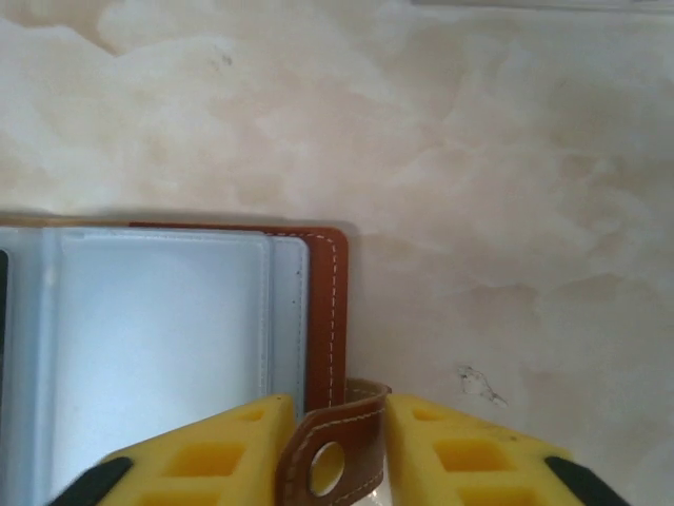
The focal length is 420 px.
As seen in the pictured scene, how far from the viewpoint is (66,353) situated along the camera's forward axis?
0.351 ft

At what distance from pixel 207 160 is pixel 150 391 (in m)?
0.064

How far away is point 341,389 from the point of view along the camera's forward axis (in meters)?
0.111

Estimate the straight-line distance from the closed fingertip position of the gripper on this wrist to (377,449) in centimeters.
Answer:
1.2

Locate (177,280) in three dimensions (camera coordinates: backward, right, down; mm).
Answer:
(-108, -42, 6)

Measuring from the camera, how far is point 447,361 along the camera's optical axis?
0.115 meters

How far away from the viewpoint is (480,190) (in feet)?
0.378

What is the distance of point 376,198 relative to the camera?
0.378 ft

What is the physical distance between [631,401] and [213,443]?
114 millimetres

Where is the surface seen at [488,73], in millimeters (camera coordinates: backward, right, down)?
(-115, 42, -52)

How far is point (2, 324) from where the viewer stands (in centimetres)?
10.4

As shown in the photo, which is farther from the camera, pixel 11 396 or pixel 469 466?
pixel 11 396

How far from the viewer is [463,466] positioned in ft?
0.235

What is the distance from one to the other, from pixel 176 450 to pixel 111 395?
0.052m

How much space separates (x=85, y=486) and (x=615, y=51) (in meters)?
0.156

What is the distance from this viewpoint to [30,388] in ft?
0.348

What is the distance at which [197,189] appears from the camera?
115mm

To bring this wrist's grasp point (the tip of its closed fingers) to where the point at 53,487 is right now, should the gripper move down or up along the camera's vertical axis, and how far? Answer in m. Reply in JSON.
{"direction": "down", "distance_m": 0.024}

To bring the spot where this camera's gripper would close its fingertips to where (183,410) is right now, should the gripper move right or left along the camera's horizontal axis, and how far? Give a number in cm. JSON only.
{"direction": "left", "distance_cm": 4.1}

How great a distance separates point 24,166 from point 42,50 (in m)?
0.033

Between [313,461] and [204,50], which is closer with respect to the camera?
[313,461]

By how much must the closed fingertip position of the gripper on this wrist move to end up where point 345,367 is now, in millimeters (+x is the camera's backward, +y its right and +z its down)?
(-22, 2, -5)

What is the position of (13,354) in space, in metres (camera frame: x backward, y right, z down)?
(-0.105, -0.083, 0.025)

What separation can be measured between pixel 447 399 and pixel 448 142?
71 millimetres

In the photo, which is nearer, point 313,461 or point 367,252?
point 313,461
